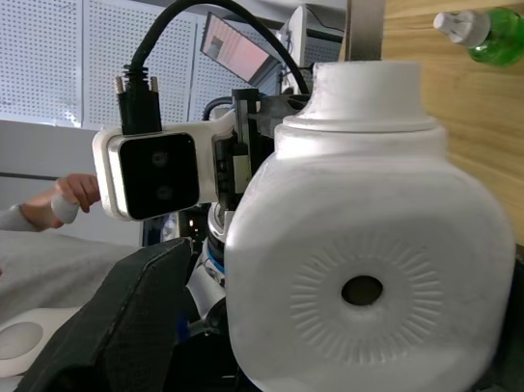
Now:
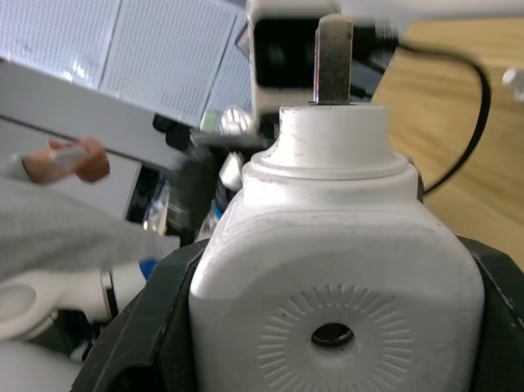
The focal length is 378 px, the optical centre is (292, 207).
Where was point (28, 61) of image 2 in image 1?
[10, 116]
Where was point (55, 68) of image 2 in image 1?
[37, 116]
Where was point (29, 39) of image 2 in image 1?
[5, 94]
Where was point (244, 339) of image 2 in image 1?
moved
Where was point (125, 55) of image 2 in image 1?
[100, 88]
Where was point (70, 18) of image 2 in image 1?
[39, 65]
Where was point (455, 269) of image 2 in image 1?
moved
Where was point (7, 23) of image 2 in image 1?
out of view
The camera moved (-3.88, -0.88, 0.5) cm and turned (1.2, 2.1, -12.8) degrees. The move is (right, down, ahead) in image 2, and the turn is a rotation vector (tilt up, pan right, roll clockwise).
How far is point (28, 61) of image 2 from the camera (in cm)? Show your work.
In image 1: (10, 116)
Lens distortion: too large to triangulate
Estimated depth ≈ 120.6 cm
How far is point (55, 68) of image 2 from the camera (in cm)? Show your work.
In image 1: (37, 116)
Lens distortion: too large to triangulate
Estimated depth ≈ 123.5 cm
